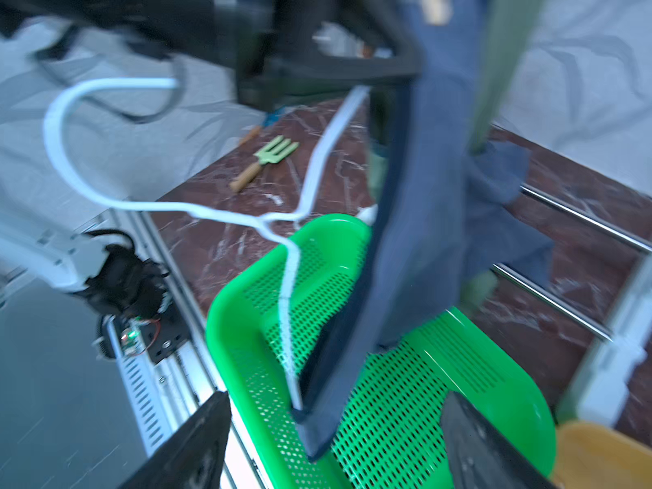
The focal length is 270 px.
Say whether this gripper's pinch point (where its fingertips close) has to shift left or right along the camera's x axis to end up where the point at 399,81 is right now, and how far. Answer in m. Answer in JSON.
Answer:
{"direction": "right", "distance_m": 0.039}

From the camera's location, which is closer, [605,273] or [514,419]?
[514,419]

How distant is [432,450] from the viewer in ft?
1.11

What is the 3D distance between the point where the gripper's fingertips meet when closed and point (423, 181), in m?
0.14

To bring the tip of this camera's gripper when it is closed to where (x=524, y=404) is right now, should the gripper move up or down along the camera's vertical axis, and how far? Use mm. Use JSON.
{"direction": "down", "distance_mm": 102}

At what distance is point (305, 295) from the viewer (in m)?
0.47

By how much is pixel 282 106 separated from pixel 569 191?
57.3 centimetres

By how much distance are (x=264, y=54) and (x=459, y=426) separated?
0.514ft

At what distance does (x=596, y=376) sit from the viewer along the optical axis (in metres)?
0.31

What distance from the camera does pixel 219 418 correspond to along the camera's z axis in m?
0.09

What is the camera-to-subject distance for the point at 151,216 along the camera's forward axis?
0.64 m

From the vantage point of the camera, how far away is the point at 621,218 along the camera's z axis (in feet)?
1.46

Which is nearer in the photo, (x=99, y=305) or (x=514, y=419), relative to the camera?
(x=514, y=419)

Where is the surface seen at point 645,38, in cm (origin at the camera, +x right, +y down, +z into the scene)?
(46.7, -28.0, 38.8)

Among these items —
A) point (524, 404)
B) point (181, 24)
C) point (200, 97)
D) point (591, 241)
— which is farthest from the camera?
point (200, 97)

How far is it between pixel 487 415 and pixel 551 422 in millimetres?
81

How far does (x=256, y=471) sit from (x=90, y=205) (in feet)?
2.11

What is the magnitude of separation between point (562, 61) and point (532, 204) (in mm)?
239

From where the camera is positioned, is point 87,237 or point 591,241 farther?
point 591,241

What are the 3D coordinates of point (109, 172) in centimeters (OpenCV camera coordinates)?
(-48.6, -15.1, 63.6)

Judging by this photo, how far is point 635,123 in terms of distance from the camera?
444 millimetres

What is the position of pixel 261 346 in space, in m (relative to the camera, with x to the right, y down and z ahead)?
(-0.101, 0.151, 0.436)

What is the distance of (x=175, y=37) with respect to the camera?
12.2 cm

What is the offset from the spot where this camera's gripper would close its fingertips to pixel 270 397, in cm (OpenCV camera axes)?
(-7.7, 13.8, 27.2)

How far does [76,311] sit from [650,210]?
104.1cm

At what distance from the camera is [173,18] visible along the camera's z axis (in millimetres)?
116

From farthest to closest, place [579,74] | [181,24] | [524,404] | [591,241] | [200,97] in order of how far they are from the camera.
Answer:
[200,97], [579,74], [591,241], [524,404], [181,24]
